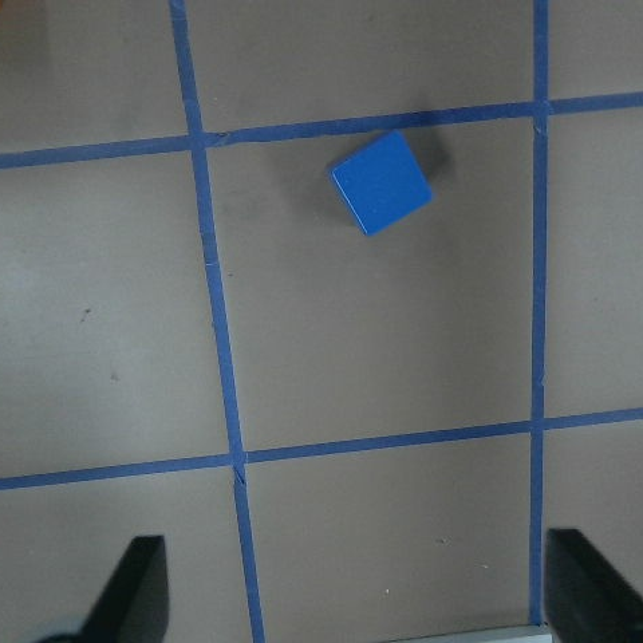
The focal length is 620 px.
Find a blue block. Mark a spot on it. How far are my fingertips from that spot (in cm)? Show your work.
Where the fingertips would meet: pixel (351, 545), depth ~ 16.0 cm
Blue block: pixel (381, 181), depth ~ 38.9 cm
Forward = object depth - fingertip depth = 38.9 - 16.0 = 22.9 cm
Right of the fingertips ~ 3.5 cm
Down from the fingertips ~ -14.5 cm
Distance = sqrt(forward**2 + right**2 + down**2) = sqrt(22.9**2 + 3.5**2 + (-14.5)**2) = 27.3 cm
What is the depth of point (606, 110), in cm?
43.4
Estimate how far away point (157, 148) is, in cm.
42.5
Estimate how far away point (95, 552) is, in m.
0.51
